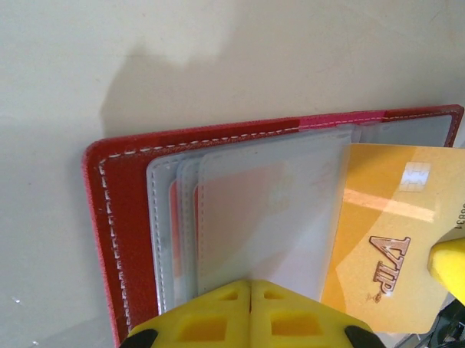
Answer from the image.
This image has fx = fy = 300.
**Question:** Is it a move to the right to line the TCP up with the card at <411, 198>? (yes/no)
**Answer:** Yes.

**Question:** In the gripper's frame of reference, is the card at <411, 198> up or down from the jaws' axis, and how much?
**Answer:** 2.2 cm up.

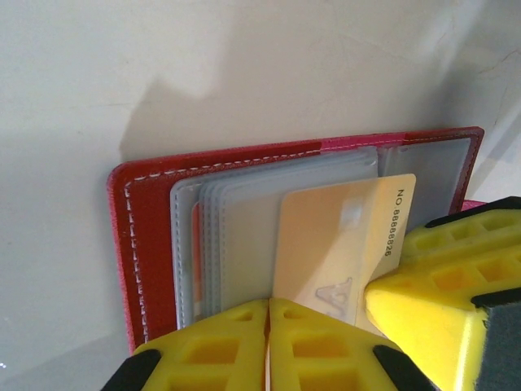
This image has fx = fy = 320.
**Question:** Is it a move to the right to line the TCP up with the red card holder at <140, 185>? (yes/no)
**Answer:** No.

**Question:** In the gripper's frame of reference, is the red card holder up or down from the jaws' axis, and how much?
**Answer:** 4.6 cm up.

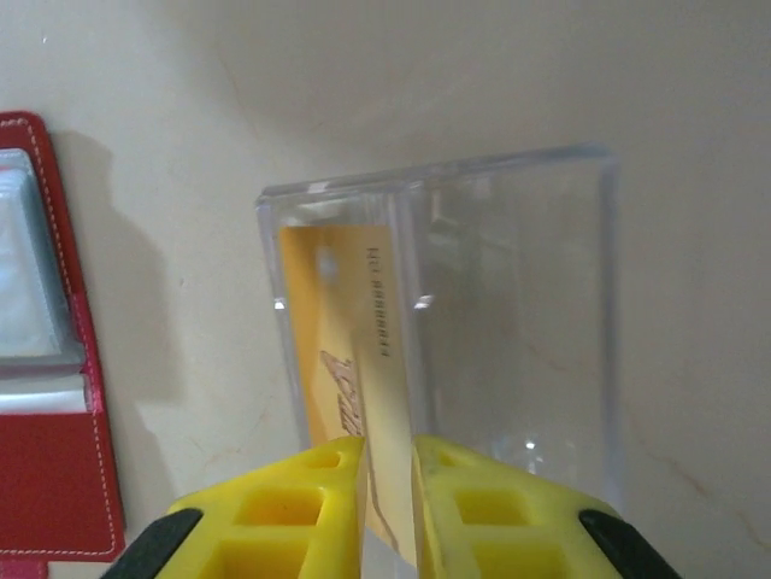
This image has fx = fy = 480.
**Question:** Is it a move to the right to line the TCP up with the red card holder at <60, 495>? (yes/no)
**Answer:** No.

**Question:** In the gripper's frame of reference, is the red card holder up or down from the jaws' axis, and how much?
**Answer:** 7.2 cm down.

